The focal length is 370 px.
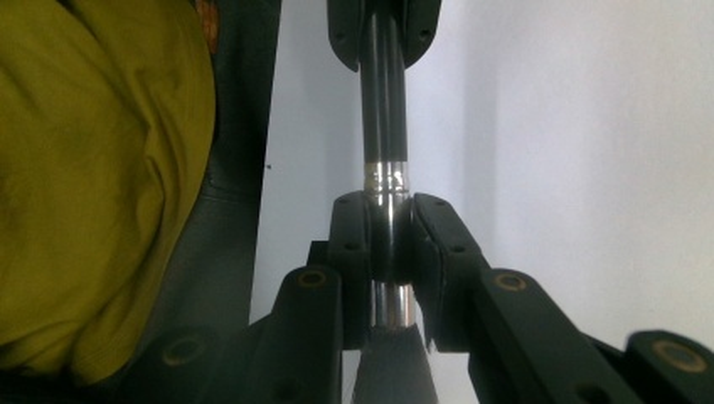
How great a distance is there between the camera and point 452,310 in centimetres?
7.4

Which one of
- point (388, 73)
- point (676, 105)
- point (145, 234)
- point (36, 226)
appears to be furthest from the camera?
point (145, 234)

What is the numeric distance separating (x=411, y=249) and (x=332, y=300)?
0.112ft

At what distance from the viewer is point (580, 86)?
16.3 centimetres

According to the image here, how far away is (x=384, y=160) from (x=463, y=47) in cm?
11.2

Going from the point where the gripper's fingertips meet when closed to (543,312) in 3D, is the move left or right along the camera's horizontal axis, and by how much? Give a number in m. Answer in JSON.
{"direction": "right", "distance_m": 0.022}

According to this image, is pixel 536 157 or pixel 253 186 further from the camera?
pixel 253 186

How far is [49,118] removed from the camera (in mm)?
207

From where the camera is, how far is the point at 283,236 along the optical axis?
174 mm

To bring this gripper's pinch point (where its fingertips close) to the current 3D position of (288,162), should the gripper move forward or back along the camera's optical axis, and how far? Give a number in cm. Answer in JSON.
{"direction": "forward", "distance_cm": 6.2}

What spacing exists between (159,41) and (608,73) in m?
0.271

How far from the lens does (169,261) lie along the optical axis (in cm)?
25.5

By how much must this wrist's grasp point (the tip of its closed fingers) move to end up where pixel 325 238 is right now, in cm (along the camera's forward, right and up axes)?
(6.0, -2.3, -1.1)

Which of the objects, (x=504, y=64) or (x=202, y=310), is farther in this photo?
(x=202, y=310)

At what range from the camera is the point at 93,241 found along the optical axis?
22.2 cm

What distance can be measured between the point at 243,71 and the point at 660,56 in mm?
252

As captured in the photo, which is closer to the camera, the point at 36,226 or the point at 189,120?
the point at 36,226

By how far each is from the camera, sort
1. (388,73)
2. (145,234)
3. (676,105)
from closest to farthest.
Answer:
1. (388,73)
2. (676,105)
3. (145,234)

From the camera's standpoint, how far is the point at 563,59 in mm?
164

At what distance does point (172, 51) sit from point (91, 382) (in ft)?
0.796

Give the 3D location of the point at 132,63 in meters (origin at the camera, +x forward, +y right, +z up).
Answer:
(0.243, -0.150, 0.092)

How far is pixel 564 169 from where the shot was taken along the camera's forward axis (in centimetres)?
16.4

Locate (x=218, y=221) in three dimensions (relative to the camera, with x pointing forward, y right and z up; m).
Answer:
(0.256, -0.097, -0.014)

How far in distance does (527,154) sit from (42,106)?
0.855ft

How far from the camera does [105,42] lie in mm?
239

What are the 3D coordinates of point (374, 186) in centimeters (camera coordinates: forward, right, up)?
(8.7, 0.4, 0.3)

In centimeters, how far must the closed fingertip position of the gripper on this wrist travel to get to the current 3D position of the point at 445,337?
4.3
